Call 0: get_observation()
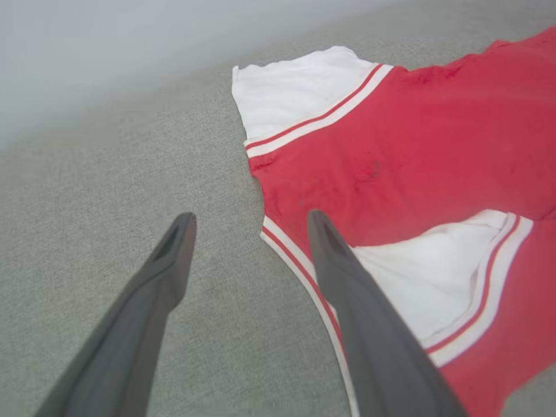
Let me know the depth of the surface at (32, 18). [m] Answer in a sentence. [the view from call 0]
The z-distance from the camera to the surface at (32, 18) is 0.323m.

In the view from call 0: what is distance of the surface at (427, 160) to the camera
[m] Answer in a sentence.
Along the camera's viewing axis, the surface at (427, 160) is 0.245m out.

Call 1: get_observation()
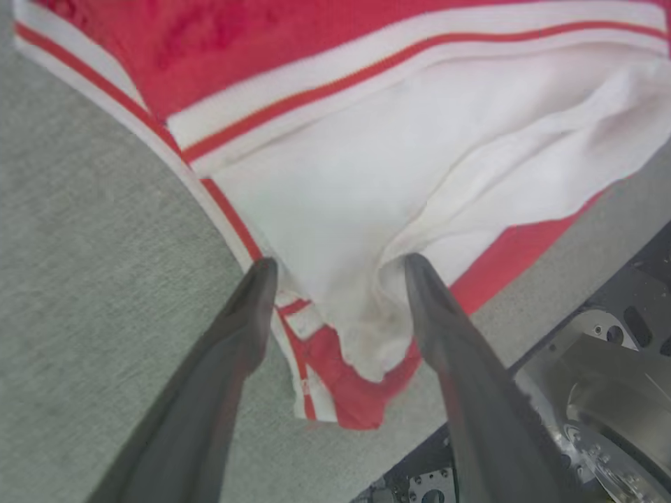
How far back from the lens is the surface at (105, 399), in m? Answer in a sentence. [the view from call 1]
Looking through the camera, the surface at (105, 399) is about 0.122m away.

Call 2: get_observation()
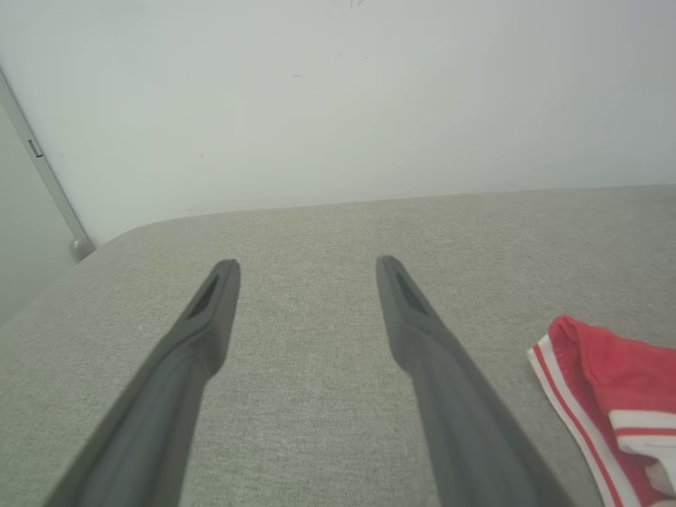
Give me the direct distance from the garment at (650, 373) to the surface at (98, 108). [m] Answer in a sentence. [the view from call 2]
The surface at (98, 108) lies at a distance from the garment at (650, 373) of about 0.836m.

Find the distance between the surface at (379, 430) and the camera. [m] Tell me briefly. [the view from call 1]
From the lens, the surface at (379, 430) is about 0.145m away.

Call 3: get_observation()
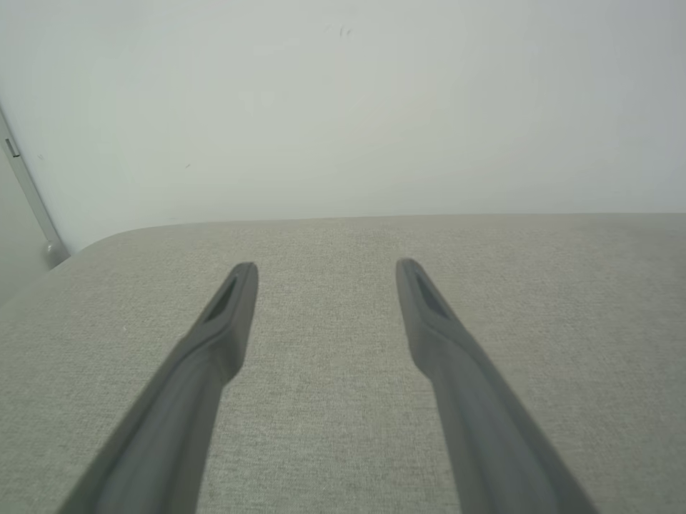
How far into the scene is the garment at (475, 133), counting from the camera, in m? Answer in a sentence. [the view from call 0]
The garment at (475, 133) has a depth from the camera of 0.256m.

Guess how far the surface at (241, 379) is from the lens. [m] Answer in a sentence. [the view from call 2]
The estimated depth of the surface at (241, 379) from the camera is 0.237m.

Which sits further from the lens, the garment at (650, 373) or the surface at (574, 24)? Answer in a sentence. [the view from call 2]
Looking at the surface at (574, 24) and the garment at (650, 373), the one further back is the surface at (574, 24).

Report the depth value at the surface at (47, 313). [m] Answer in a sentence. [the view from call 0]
The z-distance from the camera to the surface at (47, 313) is 0.205m.

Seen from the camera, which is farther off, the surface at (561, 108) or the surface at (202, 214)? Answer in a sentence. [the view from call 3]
Of the surface at (561, 108) and the surface at (202, 214), the camera is farther from the surface at (202, 214).

